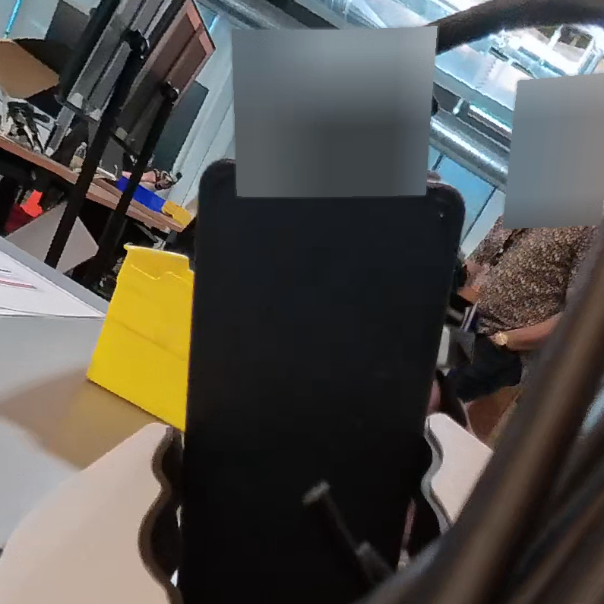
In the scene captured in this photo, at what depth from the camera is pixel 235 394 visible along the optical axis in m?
0.115

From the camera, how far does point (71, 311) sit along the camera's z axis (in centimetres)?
64.6

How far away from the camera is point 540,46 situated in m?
4.690

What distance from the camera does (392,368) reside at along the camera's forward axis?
0.114 meters

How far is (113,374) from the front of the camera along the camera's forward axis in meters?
0.462
